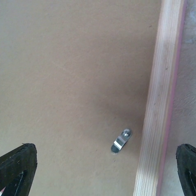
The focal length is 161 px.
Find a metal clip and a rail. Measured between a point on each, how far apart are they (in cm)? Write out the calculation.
Metal clip: at (121, 141), depth ≈ 13.4 cm
Rail: at (160, 102), depth ≈ 12.2 cm
Offset in the image plane ≈ 4.4 cm
Depth offset = 13.4 - 12.2 = 1.2 cm
Total distance = sqrt(offset in the image plane^2 + depth offset^2) = sqrt(4.4^2 + 1.2^2) = 4.6 cm
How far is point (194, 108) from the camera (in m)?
0.114
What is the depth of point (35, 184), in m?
0.178
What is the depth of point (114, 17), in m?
0.153
